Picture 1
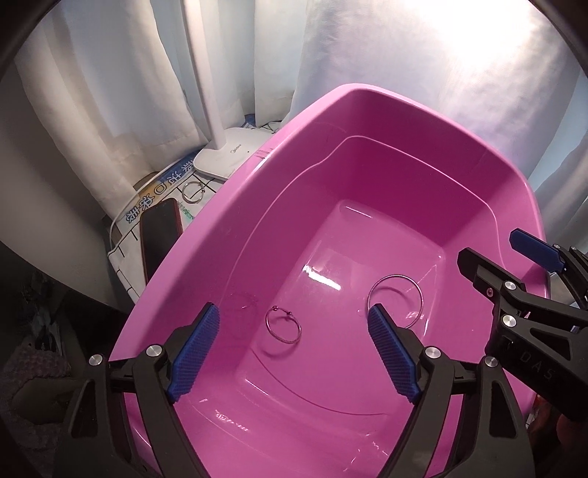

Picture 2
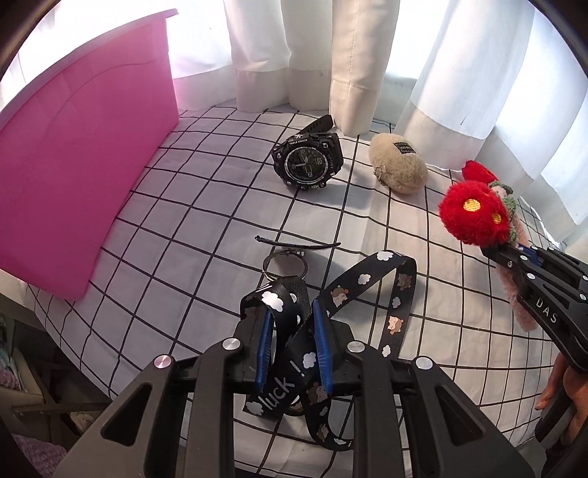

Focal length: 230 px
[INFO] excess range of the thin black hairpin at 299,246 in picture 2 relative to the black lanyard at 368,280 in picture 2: 4.0 cm
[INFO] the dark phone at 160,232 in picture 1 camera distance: 31.8 cm
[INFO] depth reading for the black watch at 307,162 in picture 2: 19.3 cm
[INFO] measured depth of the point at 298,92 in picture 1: 25.1 cm
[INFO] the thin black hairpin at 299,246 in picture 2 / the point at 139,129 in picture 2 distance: 22.9 cm
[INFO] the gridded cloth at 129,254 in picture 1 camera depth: 30.6 cm
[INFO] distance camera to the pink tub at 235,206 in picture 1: 12.0 cm
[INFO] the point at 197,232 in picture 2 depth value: 19.1 cm
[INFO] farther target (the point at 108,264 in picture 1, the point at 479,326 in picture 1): The point at 108,264 in picture 1
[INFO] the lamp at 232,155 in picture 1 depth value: 37.5 cm
